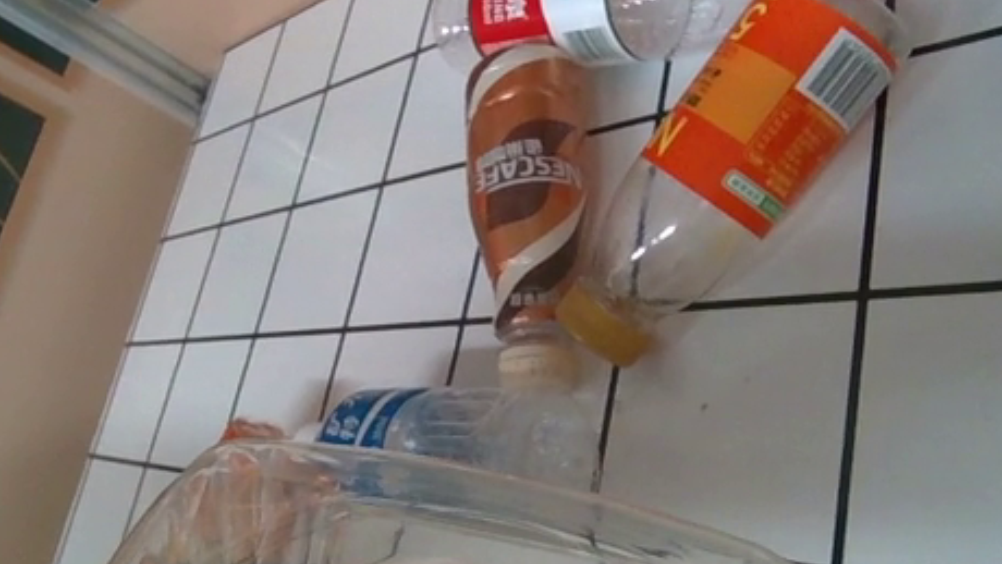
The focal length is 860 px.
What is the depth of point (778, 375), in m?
0.321
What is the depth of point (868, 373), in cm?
29.9
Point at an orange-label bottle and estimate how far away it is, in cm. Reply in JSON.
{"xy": [798, 70], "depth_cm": 29.6}
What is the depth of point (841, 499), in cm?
29.1
